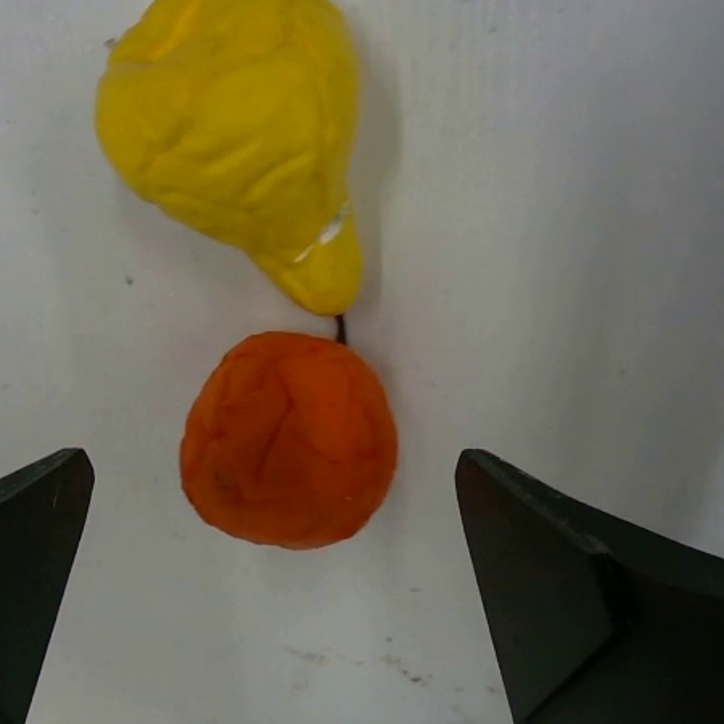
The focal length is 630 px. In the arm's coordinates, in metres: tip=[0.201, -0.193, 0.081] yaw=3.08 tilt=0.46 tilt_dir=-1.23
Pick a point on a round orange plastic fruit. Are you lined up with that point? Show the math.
Round orange plastic fruit: pixel (290, 446)
Going straight down, the gripper lands at: (285, 427)
Error right in the image ≈ 0.001 m
Error up in the image ≈ -0.005 m
Image right, in the arm's axes = (cos(yaw), sin(yaw)) = (cos(3.08), sin(3.08)) = (-0.998, 0.062)
Image up, in the arm's axes = (-sin(yaw), cos(yaw)) = (-0.062, -0.998)
Move = error right × image right + error up × image up = 0.001 × (-0.998, 0.062) + (-0.005) × (-0.062, -0.998) = (-0.001, 0.005) m
Goal = tip + move = (0.201, -0.193) + (-0.001, 0.005) = (0.200, -0.188) m
Distance to move = √((-0.001)² + 0.005²) = 0.005 m
Lined up (within 0.02 m)? 0.005 < 0.02, so yes
